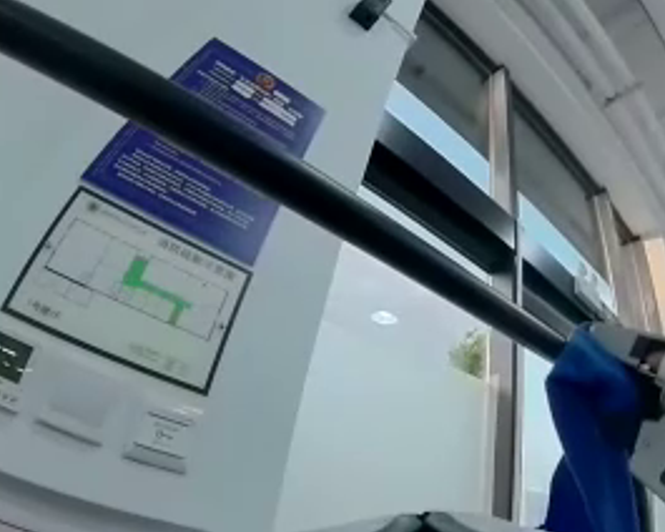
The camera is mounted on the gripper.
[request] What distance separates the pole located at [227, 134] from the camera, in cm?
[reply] 18.3 centimetres.
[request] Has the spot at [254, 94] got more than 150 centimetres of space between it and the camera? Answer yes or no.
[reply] No.
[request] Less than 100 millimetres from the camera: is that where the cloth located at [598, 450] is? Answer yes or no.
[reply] No.
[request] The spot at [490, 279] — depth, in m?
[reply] 1.637 metres.
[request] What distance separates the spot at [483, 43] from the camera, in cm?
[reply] 266.9 centimetres.
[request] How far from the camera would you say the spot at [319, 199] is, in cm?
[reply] 20.0 centimetres.
